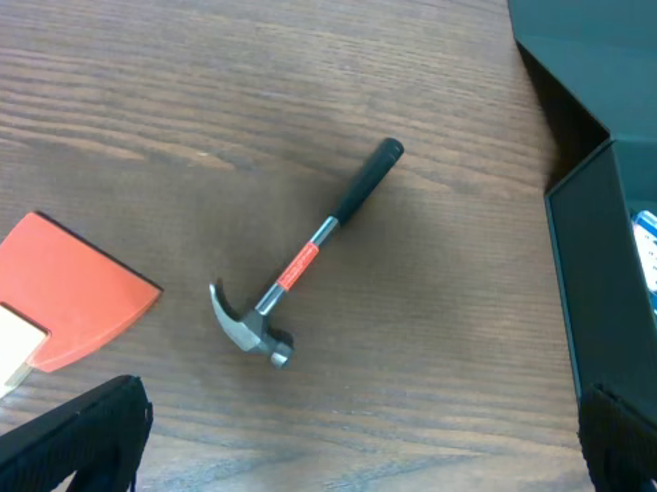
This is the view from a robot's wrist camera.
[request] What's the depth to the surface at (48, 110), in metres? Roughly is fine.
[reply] 0.33 m
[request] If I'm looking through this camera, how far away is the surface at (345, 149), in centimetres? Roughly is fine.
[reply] 34 cm
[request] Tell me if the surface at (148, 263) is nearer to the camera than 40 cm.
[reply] Yes
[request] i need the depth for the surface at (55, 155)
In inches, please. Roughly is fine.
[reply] 12 in
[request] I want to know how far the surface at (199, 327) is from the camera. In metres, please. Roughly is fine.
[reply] 0.28 m
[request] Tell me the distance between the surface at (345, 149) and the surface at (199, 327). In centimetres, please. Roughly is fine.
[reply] 16 cm
